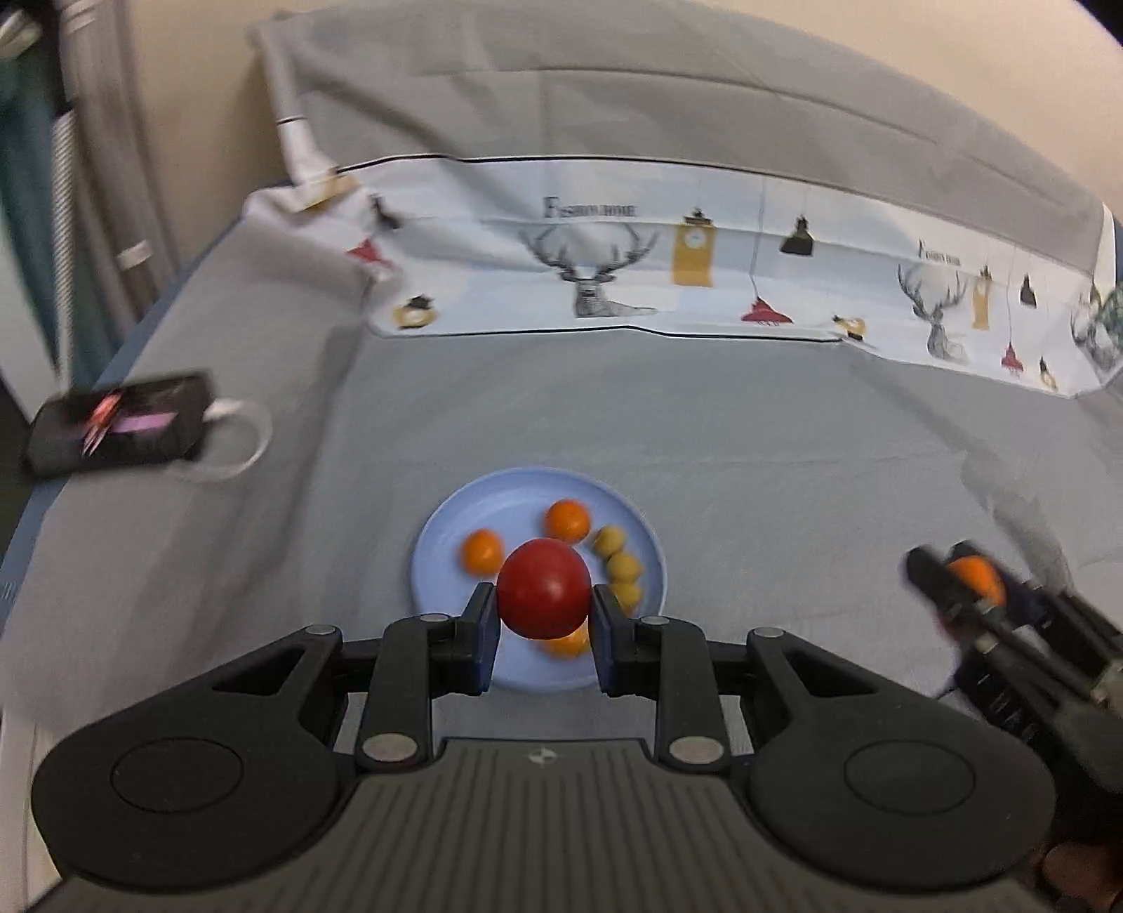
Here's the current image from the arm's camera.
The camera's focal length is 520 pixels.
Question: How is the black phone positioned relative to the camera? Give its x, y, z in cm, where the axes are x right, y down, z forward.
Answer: [-26.8, -3.0, 26.5]

